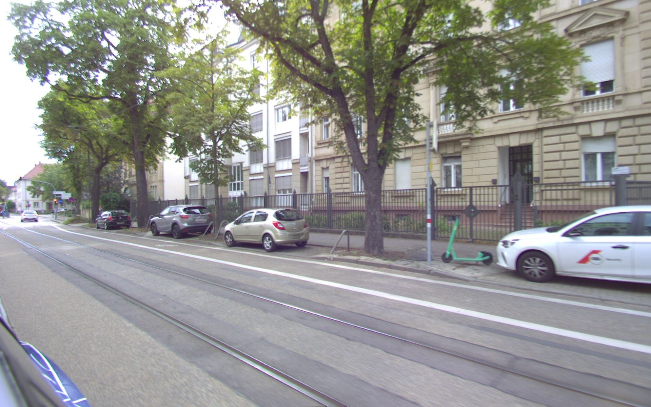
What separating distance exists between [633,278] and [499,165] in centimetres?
1209

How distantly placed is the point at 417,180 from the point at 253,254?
39.5 ft

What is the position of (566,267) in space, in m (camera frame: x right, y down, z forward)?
(4.58, 1.17, 6.31)

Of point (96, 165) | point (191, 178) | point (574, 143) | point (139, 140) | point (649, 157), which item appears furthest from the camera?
point (191, 178)

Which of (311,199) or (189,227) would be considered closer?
(189,227)

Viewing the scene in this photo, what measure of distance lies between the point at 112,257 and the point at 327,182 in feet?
55.7

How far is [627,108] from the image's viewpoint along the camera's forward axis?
13294 millimetres

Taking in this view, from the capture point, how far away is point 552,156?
1501 cm

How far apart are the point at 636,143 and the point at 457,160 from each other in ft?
23.2

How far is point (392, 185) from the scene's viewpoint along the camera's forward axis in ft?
68.1

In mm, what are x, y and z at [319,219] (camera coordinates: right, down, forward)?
(-66, 862, 17602)

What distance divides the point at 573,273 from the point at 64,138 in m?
37.6

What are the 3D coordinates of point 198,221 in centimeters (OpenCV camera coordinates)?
(-614, 94, 1700)

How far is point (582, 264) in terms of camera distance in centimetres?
617

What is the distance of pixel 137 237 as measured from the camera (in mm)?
18751

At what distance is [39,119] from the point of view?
1102 inches

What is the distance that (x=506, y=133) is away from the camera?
53.8 feet

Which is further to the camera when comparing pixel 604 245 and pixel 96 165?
pixel 96 165

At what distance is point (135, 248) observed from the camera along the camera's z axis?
1274 cm

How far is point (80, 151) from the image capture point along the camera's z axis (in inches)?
1267

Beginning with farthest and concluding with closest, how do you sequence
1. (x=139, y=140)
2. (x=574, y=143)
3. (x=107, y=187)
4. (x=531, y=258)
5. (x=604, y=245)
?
1. (x=107, y=187)
2. (x=139, y=140)
3. (x=574, y=143)
4. (x=531, y=258)
5. (x=604, y=245)

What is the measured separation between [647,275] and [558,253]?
4.03ft

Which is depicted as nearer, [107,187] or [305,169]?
[305,169]
